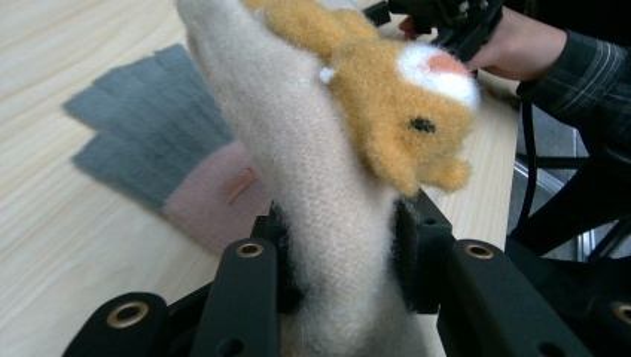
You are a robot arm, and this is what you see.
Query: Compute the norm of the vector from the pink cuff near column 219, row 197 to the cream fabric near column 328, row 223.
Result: About 13.9 centimetres.
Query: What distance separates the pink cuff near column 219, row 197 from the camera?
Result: Depth: 20.0 centimetres.
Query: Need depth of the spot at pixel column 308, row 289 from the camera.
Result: 7.8 centimetres.
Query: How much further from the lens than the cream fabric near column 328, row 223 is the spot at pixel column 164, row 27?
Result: Around 20.0 centimetres deeper.
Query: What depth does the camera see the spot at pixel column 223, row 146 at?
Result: Around 22.2 centimetres.
